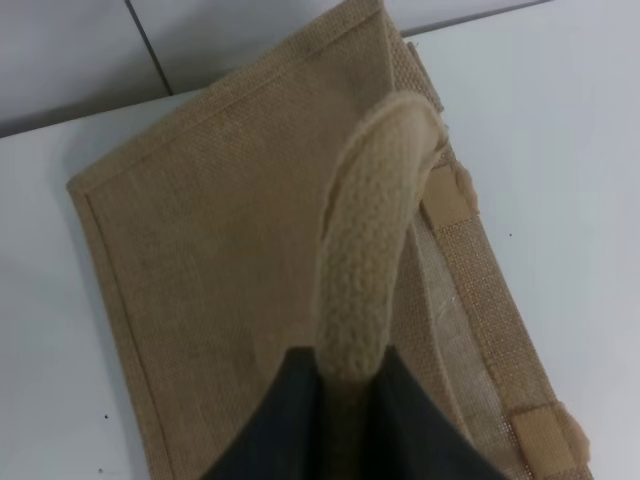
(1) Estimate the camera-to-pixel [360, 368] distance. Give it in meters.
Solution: 0.095 metres
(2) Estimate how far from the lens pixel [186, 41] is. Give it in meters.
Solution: 0.424 metres
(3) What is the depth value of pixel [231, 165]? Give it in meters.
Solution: 0.373 metres
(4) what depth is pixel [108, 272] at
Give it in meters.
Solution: 0.417 metres
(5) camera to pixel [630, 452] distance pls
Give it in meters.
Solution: 0.416 metres
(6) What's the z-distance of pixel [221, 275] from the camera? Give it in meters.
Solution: 0.380 metres
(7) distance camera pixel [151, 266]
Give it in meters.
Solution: 0.401 metres
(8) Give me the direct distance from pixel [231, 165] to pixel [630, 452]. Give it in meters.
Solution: 0.329 metres
